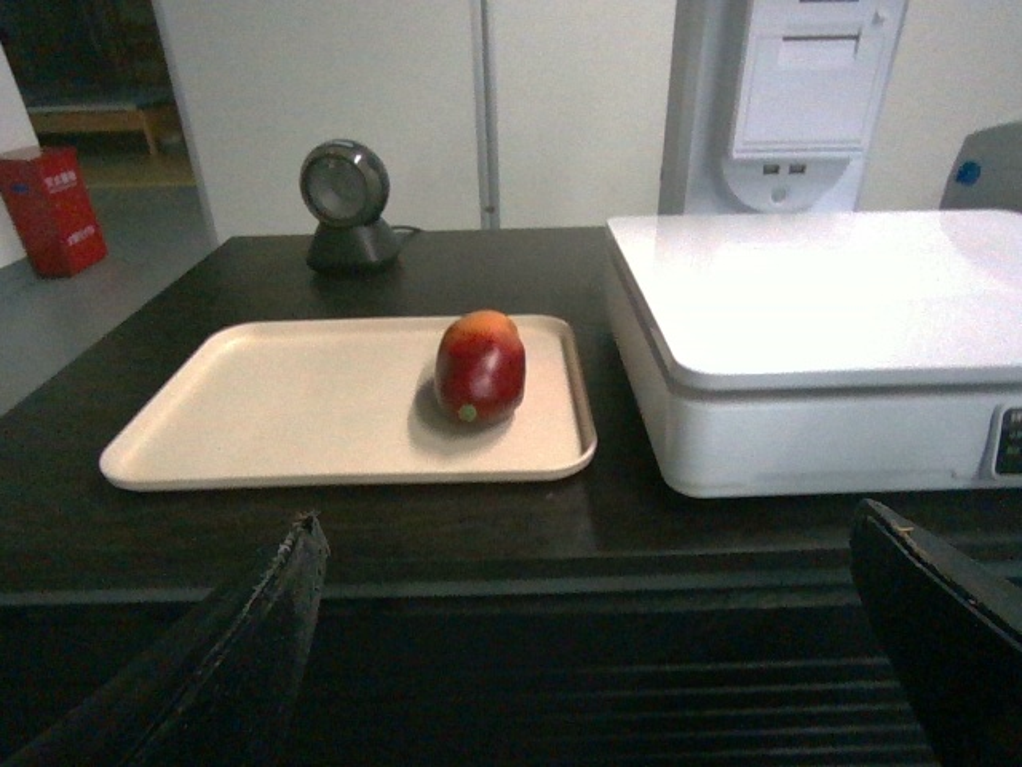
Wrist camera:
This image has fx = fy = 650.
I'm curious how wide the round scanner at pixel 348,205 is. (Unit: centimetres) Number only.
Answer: 8.5
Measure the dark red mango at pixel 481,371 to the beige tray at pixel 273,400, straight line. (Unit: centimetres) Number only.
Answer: 16.8
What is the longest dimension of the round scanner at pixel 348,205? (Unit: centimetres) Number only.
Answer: 13.2
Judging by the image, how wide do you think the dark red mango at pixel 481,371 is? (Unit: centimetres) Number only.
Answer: 5.9
